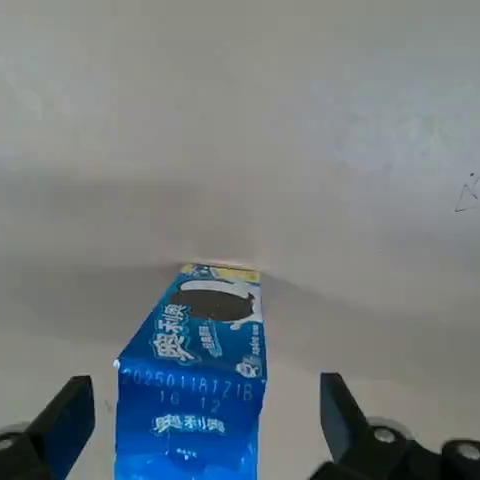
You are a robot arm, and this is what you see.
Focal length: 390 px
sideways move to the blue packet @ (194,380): Left by 0.6 cm
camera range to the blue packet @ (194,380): 15.3 cm
